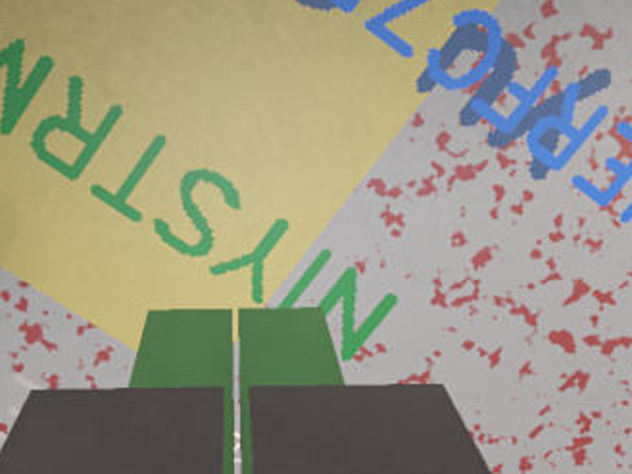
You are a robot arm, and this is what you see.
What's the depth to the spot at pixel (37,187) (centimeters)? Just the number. 21.6
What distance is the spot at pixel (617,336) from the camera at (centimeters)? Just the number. 24.6
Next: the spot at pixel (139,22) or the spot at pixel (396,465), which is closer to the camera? spot at pixel (396,465)
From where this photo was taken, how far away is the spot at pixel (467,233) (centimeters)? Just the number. 23.3
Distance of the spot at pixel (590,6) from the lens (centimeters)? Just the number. 21.9
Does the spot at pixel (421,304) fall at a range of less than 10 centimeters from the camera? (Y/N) N
